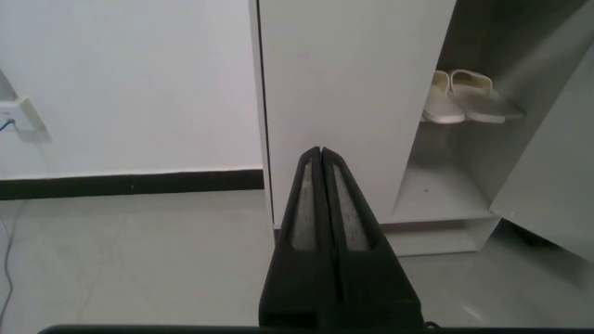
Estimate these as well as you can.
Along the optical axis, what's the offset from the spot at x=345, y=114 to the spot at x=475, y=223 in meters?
0.299
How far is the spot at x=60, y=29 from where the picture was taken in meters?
0.693
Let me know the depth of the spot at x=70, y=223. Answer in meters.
0.923
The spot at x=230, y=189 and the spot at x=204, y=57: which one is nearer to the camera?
spot at x=204, y=57
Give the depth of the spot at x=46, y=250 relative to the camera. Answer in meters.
0.860
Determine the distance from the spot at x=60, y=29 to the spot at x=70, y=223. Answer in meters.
0.554
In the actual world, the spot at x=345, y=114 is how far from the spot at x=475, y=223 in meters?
0.556
